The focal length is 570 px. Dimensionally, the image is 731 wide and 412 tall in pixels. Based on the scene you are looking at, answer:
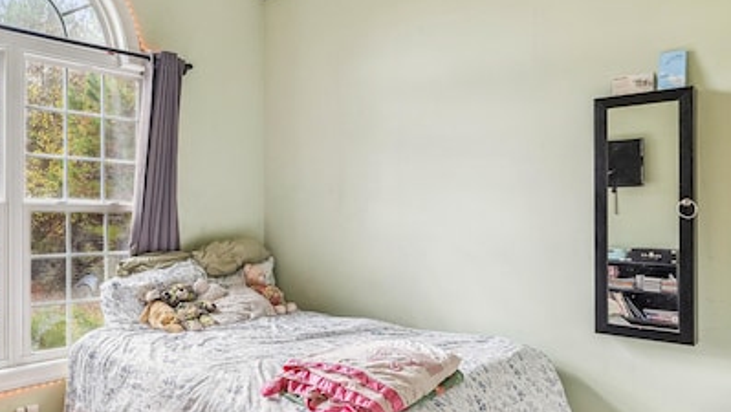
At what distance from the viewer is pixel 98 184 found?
3.10 meters

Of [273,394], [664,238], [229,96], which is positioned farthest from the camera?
[229,96]

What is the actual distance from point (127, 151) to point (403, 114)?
1.64 m

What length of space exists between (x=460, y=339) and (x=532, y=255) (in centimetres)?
54

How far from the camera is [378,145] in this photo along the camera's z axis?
346 centimetres

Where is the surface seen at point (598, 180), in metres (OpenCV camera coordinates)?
(1.01, -0.11, 2.72)

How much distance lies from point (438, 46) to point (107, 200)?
206 centimetres

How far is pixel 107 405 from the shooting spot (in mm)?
2513

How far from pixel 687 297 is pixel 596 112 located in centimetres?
85

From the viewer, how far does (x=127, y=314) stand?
2.84m

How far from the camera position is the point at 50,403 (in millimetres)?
2742

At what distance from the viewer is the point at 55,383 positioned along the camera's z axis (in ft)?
9.09

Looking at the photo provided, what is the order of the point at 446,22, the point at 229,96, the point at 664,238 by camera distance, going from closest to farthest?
the point at 664,238 → the point at 446,22 → the point at 229,96

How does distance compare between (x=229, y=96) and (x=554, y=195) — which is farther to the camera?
(x=229, y=96)

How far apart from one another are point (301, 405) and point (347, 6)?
259 cm

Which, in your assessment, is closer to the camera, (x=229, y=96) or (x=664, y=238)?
(x=664, y=238)

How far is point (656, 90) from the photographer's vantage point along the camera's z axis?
2597mm

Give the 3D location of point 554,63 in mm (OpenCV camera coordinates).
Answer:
(874, -676, 2892)

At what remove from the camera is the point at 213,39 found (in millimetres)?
3685

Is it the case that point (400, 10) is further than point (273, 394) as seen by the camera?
Yes

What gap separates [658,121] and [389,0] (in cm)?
159

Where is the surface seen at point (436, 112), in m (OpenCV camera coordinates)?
(0.37, -0.51, 3.24)

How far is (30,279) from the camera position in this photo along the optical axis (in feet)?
8.97
